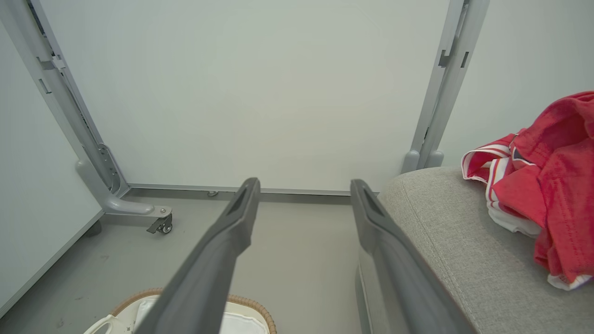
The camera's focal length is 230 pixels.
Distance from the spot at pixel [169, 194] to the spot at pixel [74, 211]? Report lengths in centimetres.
30.3 cm
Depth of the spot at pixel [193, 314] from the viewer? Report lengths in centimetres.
5.5 cm
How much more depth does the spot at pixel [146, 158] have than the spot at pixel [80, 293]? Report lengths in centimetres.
18.9 cm
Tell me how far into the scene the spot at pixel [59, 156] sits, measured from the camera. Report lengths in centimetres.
55.0 cm
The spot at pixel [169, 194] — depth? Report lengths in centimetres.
87.7 cm
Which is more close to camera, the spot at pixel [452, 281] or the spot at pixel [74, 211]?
the spot at pixel [452, 281]
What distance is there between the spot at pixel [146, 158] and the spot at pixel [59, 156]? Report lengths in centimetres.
21.9 cm
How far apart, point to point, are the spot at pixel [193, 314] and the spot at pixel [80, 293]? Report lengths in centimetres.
78.2 cm
